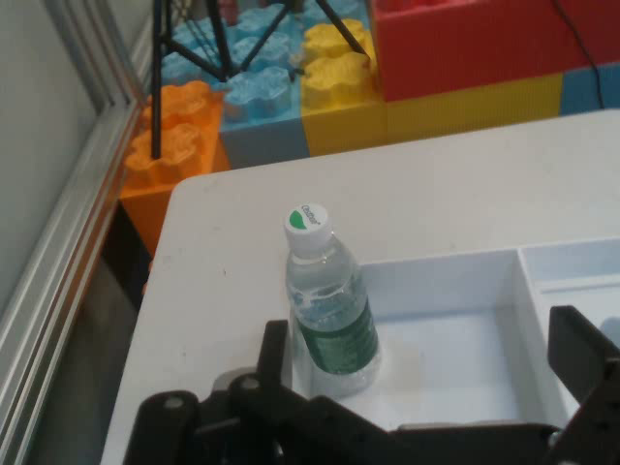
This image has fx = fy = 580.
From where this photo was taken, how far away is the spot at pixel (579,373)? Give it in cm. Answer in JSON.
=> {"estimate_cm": 15.7}
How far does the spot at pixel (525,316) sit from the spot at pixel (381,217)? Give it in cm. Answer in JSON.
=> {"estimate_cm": 22.4}
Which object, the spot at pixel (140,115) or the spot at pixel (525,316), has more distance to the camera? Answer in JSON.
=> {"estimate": "spot at pixel (140,115)"}
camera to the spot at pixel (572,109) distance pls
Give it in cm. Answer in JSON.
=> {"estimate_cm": 104.4}
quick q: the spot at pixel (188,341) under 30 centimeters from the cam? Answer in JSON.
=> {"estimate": false}
